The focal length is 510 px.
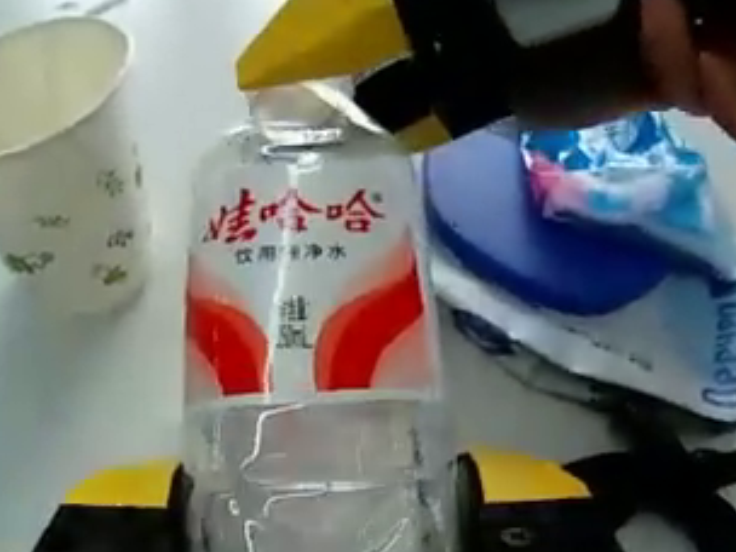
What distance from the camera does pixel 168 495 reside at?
88 millimetres

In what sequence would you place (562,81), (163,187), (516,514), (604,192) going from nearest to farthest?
(516,514) < (562,81) < (604,192) < (163,187)

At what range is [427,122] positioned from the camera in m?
0.156

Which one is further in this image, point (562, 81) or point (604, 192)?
point (604, 192)

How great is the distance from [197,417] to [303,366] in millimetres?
25

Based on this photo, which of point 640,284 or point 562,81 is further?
point 640,284

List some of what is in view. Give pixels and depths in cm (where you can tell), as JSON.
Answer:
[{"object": "clear water bottle", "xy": [313, 422]}, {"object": "paper cup", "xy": [42, 161], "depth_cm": 9.5}]

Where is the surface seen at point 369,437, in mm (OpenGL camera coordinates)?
(1, -29, -91)

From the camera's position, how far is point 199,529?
0.283 feet

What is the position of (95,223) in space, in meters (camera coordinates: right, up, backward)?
(-0.073, 0.013, -0.124)

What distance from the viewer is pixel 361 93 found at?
0.148m

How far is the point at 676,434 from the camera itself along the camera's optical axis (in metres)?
0.134

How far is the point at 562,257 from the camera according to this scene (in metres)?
0.172

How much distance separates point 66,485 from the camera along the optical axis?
0.120 metres

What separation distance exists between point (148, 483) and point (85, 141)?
0.254ft

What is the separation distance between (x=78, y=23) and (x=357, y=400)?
0.442 ft

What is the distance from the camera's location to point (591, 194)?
6.53 inches
